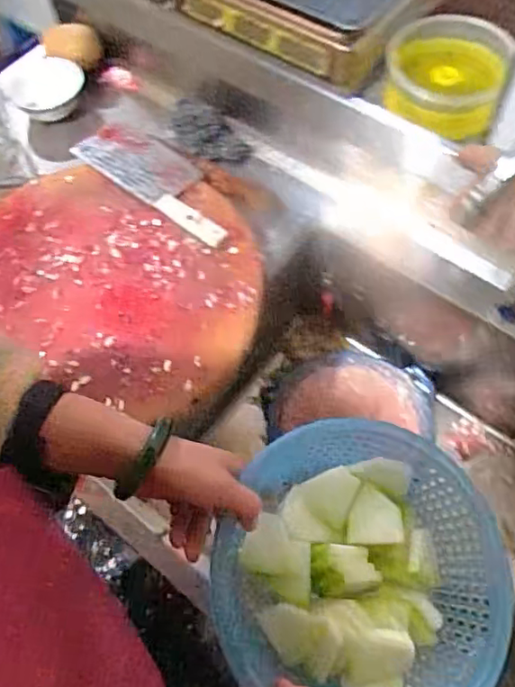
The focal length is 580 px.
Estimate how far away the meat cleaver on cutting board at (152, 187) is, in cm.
83.3
